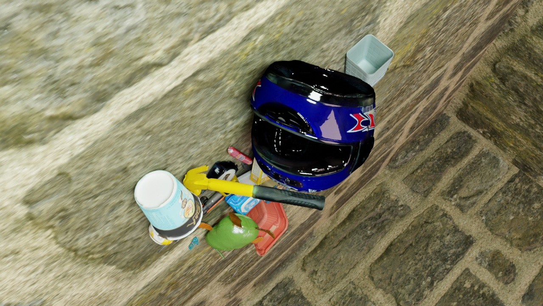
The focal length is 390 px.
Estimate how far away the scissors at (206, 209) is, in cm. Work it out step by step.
Opposite edges: (150, 238), (224, 196)
Actual size across the view ≈ 21.1 cm
Apparent size = √((224 - 150)² + (238 - 196)²) = 85 px
Depth = focal length · actual size / apparent size = 390 · 21.1 / 85 = 96.8 cm
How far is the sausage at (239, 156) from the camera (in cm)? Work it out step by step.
Opposite edges: (227, 148), (252, 163)
Actual size across the view ≈ 6.9 cm
Apparent size = √((252 - 227)² + (163 - 148)²) = 29 px
Depth = focal length · actual size / apparent size = 390 · 6.9 / 29 = 92.8 cm
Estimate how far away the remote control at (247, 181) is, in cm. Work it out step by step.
Opposite edges: (245, 172), (241, 194)
Actual size across the view ≈ 6.0 cm
Apparent size = √((245 - 241)² + (194 - 172)²) = 22 px
Depth = focal length · actual size / apparent size = 390 · 6.0 / 22 = 106.4 cm
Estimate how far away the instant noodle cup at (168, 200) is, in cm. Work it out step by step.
Opposite edges: (141, 177), (194, 231)
Actual size across the view ≈ 14.3 cm
Apparent size = √((194 - 141)² + (231 - 177)²) = 76 px
Depth = focal length · actual size / apparent size = 390 · 14.3 / 76 = 73.4 cm
